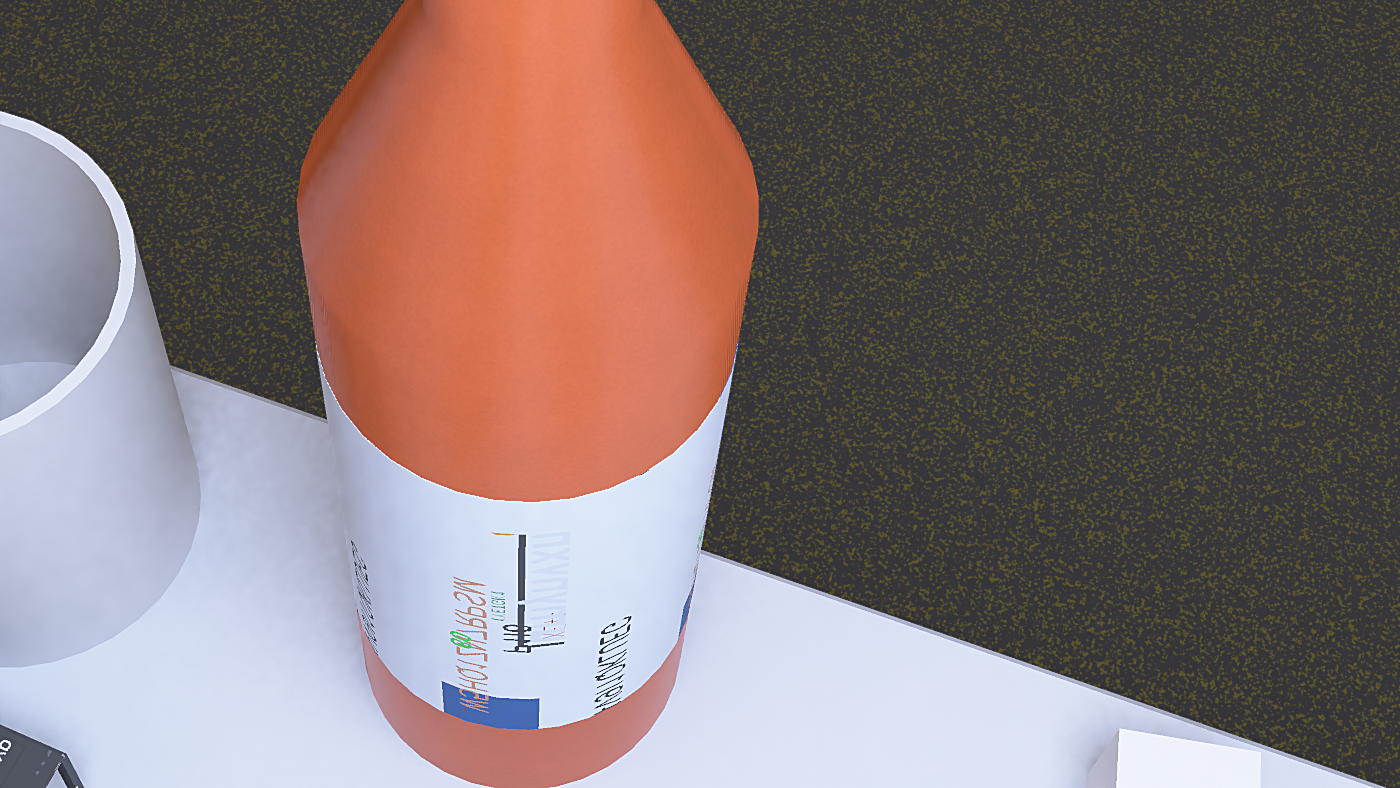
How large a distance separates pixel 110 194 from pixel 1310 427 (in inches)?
45.26

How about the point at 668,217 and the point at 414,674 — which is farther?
the point at 414,674

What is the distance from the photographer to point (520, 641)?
0.421 metres

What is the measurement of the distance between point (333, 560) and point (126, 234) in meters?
0.114

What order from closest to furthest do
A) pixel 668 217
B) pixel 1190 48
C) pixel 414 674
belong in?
pixel 668 217 → pixel 414 674 → pixel 1190 48

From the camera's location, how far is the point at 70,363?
538mm

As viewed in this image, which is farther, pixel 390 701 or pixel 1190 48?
pixel 1190 48

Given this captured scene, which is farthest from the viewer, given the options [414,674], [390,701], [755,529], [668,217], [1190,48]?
[1190,48]

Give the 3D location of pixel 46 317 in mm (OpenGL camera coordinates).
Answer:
(-158, 18, -520)

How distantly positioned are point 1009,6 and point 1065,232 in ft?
0.670

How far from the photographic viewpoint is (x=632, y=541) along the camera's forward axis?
395 mm

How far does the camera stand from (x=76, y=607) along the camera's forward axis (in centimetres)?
48.7

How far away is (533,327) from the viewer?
0.328 meters

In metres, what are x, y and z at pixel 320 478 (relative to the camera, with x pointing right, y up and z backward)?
(-0.094, -0.021, -0.533)

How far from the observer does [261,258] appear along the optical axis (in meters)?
1.460

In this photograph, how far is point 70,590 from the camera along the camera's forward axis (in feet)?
1.572

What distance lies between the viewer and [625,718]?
1.579 feet

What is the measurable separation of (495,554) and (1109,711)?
0.196m

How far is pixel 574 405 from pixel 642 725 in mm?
175

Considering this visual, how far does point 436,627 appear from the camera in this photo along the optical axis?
42.4 centimetres

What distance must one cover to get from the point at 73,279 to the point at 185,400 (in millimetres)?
52

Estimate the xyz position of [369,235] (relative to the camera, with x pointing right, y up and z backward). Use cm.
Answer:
(-5.1, 2.4, -33.0)
